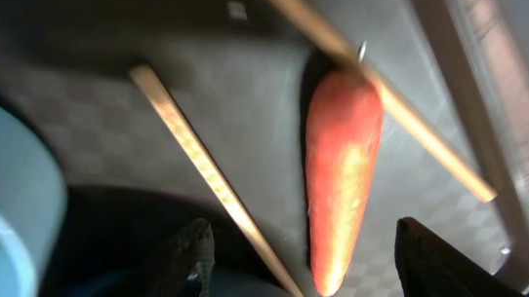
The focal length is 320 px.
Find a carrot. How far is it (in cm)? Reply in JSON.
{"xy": [344, 127], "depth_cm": 12.3}
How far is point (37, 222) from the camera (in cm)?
11.6
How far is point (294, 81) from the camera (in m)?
0.134
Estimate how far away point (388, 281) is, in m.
0.212
